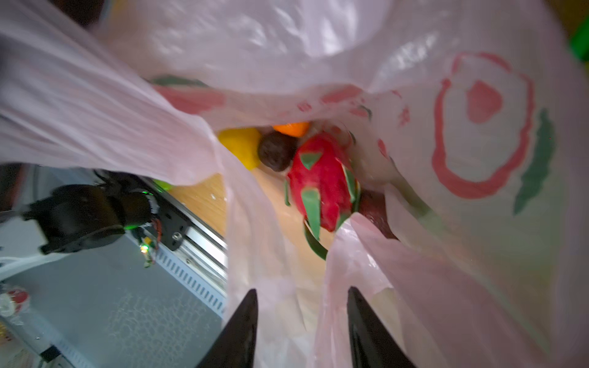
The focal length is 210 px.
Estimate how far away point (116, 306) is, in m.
0.464
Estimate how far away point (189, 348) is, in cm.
43.4
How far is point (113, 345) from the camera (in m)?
0.478
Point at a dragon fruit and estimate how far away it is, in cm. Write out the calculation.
Position in the image: (321, 182)
Edges: (297, 209), (354, 177)
Apparent span = √((354 - 297)² + (209 - 177)²) = 65 px
Physical span ≈ 8.1 cm
Depth = focal length · physical span / apparent span = 210 · 8.1 / 65 = 26.2 cm
